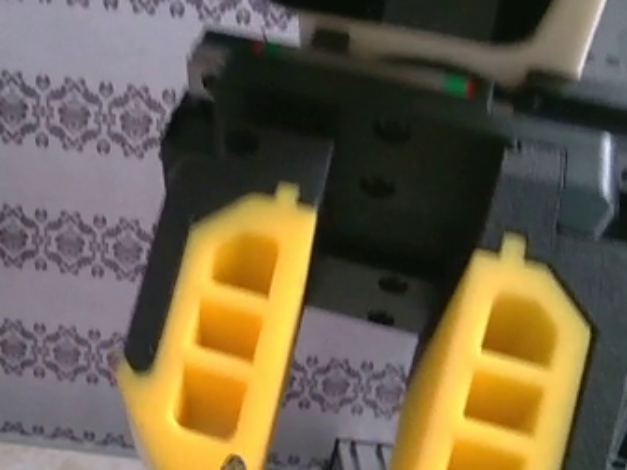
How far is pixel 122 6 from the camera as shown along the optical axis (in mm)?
649

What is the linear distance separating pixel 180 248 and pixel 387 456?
0.749m

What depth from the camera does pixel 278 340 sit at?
0.121m

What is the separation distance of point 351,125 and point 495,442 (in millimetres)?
61

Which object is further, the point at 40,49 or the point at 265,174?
the point at 40,49

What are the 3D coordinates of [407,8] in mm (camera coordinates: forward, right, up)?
(118, 14, 35)

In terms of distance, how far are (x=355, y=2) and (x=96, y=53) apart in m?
0.595

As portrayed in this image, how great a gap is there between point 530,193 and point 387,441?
0.751 m

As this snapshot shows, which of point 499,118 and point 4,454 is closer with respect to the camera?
point 499,118

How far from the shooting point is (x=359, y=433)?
2.742 feet

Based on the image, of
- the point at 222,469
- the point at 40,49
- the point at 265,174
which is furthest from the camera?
the point at 40,49

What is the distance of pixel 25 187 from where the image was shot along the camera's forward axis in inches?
27.69

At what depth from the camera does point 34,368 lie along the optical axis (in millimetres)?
778

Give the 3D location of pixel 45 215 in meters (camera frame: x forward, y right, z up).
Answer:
(0.715, -0.270, 0.020)

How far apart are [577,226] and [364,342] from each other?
2.208ft

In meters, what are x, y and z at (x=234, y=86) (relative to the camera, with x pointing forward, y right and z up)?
(0.139, -0.015, 0.028)

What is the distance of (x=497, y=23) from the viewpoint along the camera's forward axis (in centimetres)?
11.7

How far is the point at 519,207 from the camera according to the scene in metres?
0.130

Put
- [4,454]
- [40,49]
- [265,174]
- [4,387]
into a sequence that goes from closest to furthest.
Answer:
[265,174], [40,49], [4,454], [4,387]

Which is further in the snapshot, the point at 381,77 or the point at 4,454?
the point at 4,454

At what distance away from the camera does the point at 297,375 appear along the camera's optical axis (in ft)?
2.632

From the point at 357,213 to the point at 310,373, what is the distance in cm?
66.3

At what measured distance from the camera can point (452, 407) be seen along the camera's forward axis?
0.387ft
